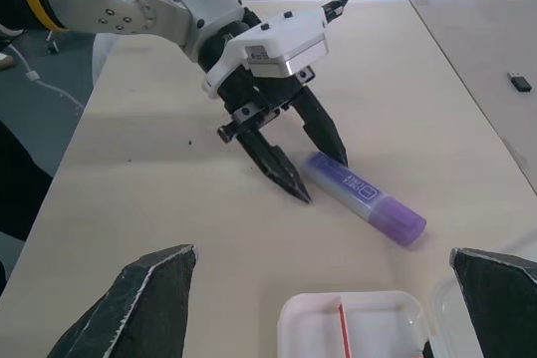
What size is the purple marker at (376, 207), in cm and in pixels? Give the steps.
True size ≈ 10.5 cm
Endpoints: (307, 160), (417, 235)
Size in the image = sqrt((417 - 307)^2 + (235 - 160)^2) = 133 px
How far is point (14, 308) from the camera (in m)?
0.238
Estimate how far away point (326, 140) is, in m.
0.323
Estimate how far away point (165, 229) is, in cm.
28.3
